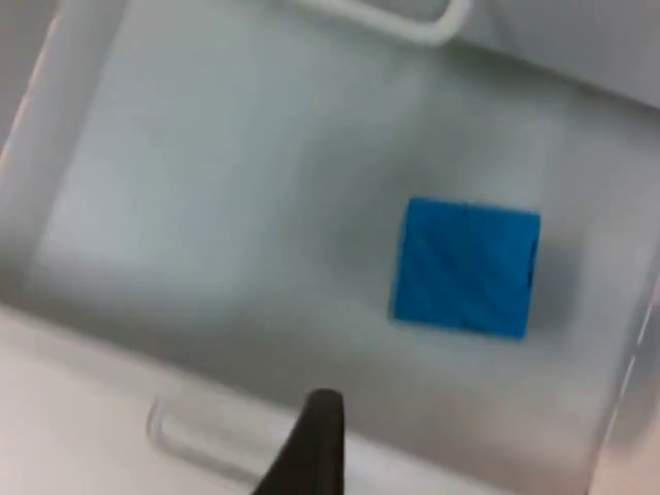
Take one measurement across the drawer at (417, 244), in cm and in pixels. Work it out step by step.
Real span ≈ 31.5 cm
Edges: (21, 105), (640, 322)
Apparent span = √((640 - 21)² + (322 - 105)²) = 656 px
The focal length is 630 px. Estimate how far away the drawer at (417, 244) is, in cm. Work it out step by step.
Distance = focal length · real span / apparent span = 630 · 31.5 / 656 = 30.3 cm
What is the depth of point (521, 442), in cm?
28.3
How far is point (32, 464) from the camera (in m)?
0.279
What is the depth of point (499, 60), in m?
0.259
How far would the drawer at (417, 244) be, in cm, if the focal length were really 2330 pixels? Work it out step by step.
Distance = focal length · real span / apparent span = 2330 · 31.5 / 656 = 111.9 cm
